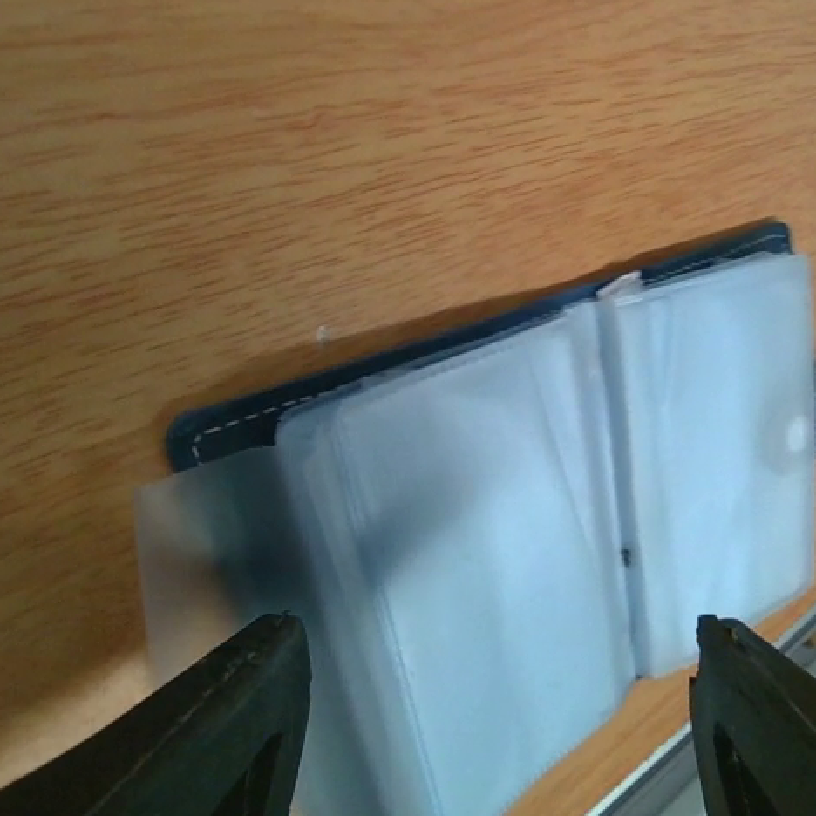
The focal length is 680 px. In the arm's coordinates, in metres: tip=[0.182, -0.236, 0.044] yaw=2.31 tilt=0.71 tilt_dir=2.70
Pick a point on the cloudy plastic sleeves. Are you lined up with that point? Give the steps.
Cloudy plastic sleeves: pixel (466, 558)
Where the gripper would land if it went straight down: (405, 588)
Offset right in the image ~ 0.014 m
Offset up in the image ~ 0.001 m
Image right, in the arm's axes = (cos(yaw), sin(yaw)) = (cos(2.31), sin(2.31)) = (-0.674, 0.739)
Image up, in the arm's axes = (-sin(yaw), cos(yaw)) = (-0.739, -0.674)
Move = offset right * image right + offset up * image up = 0.014 * (-0.674, 0.739) + 0.001 * (-0.739, -0.674) = (-0.010, 0.010) m
Target = tip + move = (0.182, -0.236) + (-0.010, 0.010) = (0.172, -0.226) m
Distance to move = sqrt((-0.010)**2 + 0.010**2) = 0.014 m
Lined up (within 0.02 m)? 0.014 < 0.02, so yes
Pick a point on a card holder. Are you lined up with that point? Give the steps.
Card holder: pixel (518, 489)
Where the gripper would land if it went straight down: (405, 588)
Offset right in the image ~ 0.026 m
Offset up in the image ~ 0.011 m
Image right, in the arm's axes = (cos(yaw), sin(yaw)) = (cos(2.31), sin(2.31)) = (-0.674, 0.739)
Image up, in the arm's axes = (-sin(yaw), cos(yaw)) = (-0.739, -0.674)
Move = offset right * image right + offset up * image up = 0.026 * (-0.674, 0.739) + 0.011 * (-0.739, -0.674) = (-0.026, 0.012) m
Target = tip + move = (0.182, -0.236) + (-0.026, 0.012) = (0.156, -0.224) m
Distance to move = sqrt((-0.026)**2 + 0.012**2) = 0.029 m
Lined up (within 0.02 m)? 0.029 >= 0.02, so no
